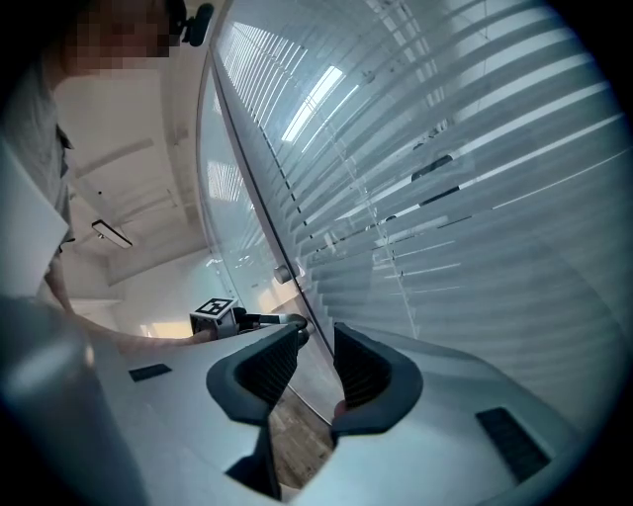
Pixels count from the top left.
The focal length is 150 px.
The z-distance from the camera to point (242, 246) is 51.7 cm.
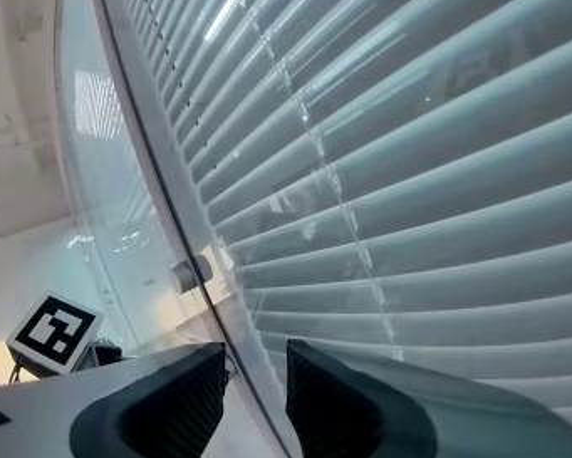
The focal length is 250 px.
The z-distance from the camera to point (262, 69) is 14.7 cm.
